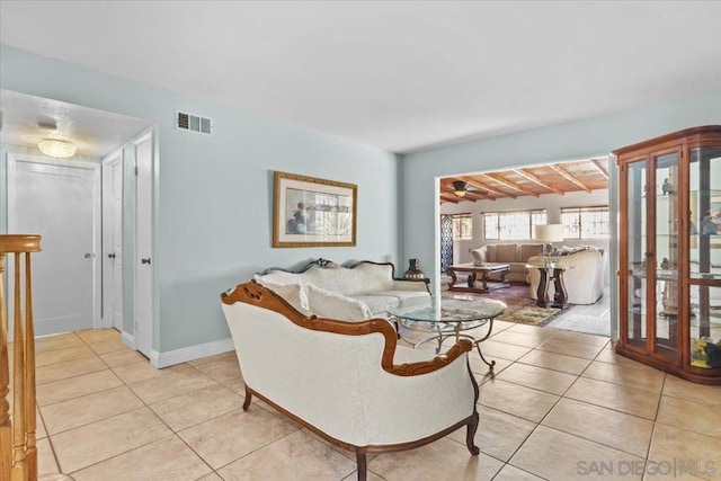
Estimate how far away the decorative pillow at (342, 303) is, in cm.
207.2
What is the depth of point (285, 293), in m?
2.119
